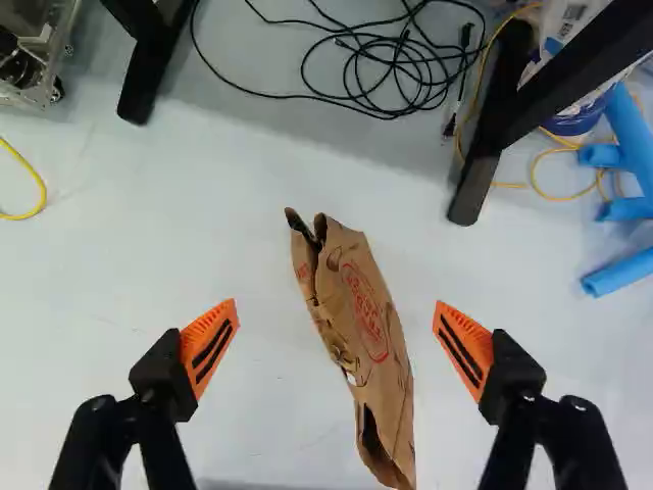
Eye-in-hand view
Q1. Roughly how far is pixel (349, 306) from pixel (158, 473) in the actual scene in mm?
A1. Roughly 300 mm in a straight line.

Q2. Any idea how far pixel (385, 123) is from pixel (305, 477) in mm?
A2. About 936 mm, straight-line.

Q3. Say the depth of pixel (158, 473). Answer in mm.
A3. 78 mm.

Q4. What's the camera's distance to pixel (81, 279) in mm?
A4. It's roughly 617 mm from the lens.

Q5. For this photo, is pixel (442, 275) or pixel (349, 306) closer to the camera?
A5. pixel (349, 306)

